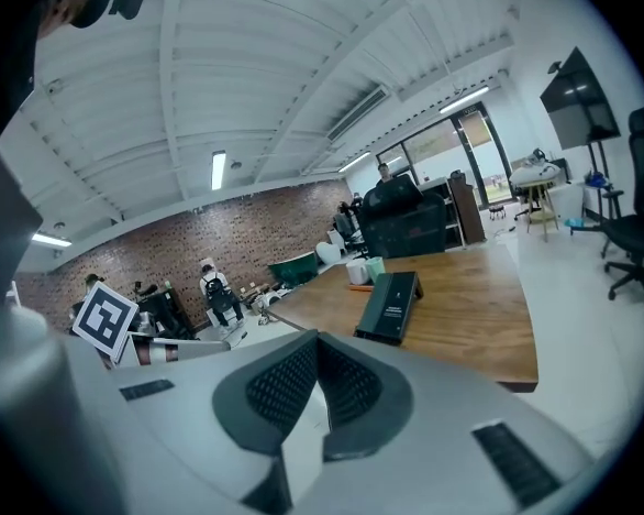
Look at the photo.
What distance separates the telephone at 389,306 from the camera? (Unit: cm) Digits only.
38.3
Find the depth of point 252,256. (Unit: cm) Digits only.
350.0
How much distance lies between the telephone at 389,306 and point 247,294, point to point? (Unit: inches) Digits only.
124.0
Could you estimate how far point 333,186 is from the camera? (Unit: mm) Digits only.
5132
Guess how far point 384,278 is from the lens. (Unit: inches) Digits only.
18.2
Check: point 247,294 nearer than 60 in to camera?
No.
